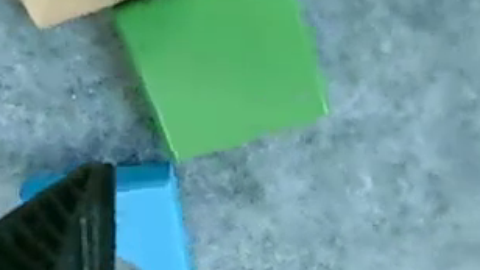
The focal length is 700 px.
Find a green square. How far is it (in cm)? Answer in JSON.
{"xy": [220, 42], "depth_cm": 13.8}
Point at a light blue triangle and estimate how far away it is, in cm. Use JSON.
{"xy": [150, 239], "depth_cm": 15.8}
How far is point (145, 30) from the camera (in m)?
0.137
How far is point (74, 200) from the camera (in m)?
0.115
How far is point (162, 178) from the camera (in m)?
0.154
